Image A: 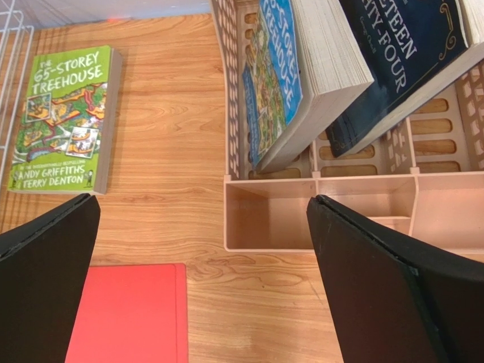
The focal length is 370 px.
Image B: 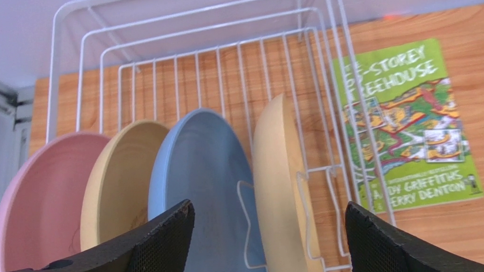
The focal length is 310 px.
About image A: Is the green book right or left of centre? left
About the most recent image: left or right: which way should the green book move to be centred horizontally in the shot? left
